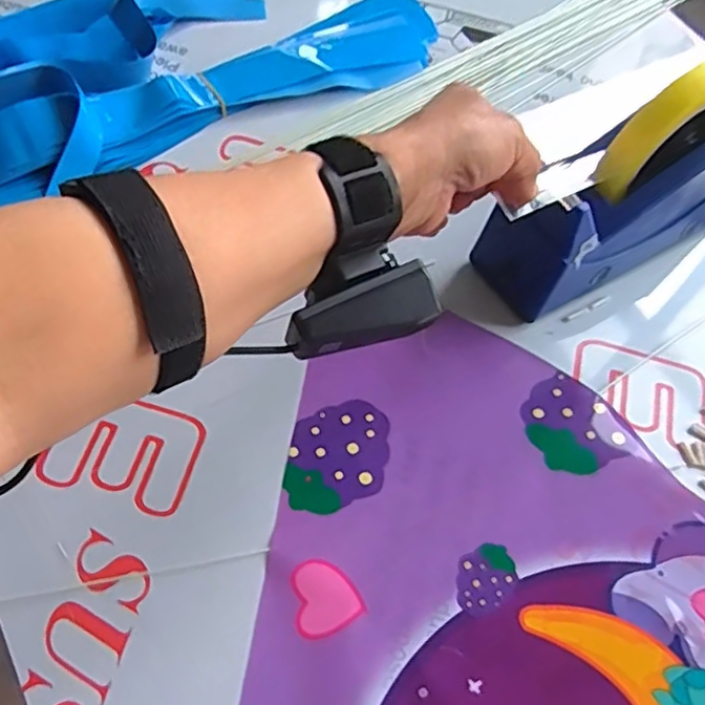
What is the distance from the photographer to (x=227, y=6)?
2.045ft

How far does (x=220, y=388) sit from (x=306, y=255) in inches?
6.80

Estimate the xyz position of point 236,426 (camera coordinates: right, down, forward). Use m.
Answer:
(-0.074, 0.048, 0.411)

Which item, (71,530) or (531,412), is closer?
(71,530)

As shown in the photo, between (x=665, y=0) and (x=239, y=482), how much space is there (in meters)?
0.638

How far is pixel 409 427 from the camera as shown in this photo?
1.397ft

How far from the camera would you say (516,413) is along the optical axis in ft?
1.445

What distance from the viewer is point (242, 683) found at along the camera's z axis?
0.335 m

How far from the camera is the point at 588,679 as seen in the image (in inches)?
14.05

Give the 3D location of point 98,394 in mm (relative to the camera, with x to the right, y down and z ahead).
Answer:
(-87, 15, 218)

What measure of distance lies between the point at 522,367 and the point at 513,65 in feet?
0.999

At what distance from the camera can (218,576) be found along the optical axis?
0.361 m

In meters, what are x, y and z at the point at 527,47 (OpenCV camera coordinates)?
(0.153, -0.268, 0.635)

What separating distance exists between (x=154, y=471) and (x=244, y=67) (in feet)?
1.182

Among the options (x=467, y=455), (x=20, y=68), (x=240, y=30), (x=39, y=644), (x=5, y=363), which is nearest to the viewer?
(x=5, y=363)

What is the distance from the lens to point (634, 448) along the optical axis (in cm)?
43.4

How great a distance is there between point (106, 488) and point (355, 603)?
6.45 inches

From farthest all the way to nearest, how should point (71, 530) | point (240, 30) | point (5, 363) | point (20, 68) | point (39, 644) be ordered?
point (240, 30) → point (20, 68) → point (71, 530) → point (39, 644) → point (5, 363)

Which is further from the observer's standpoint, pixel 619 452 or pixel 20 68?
pixel 20 68

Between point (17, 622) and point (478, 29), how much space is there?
623 mm

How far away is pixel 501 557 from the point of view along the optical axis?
38.6 centimetres

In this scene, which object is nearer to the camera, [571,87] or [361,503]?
[361,503]

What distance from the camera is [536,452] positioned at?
426mm
